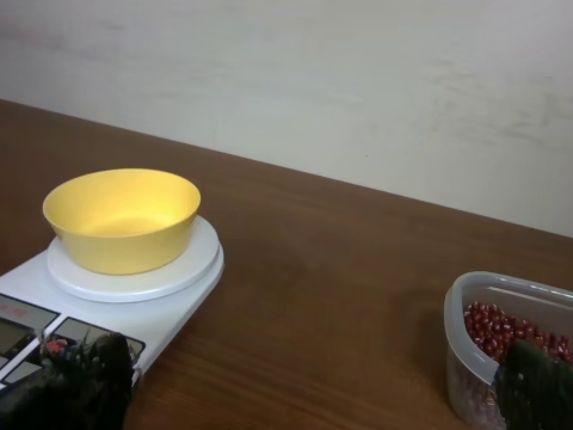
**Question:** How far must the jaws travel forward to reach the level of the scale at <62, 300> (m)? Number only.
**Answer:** 0.17

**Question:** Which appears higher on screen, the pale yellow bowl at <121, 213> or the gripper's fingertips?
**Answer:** the pale yellow bowl at <121, 213>

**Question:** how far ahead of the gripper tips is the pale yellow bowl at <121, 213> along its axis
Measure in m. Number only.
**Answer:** 0.26

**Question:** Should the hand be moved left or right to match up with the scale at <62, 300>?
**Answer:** left

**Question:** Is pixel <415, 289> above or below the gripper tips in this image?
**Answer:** above

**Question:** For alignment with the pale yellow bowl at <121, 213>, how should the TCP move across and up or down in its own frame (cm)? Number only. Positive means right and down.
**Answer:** (-19, 8)

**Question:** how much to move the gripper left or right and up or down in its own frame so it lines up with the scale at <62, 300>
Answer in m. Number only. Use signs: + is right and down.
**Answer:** (-0.20, 0.11)

